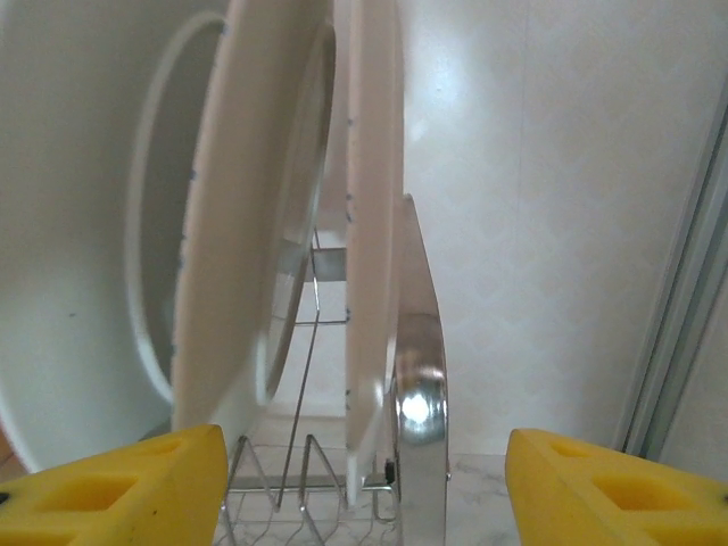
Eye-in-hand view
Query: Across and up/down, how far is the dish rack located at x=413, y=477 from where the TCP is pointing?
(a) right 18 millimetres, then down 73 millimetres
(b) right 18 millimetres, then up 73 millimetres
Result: (a)
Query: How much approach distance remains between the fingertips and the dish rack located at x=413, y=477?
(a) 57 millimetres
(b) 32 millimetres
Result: (a)
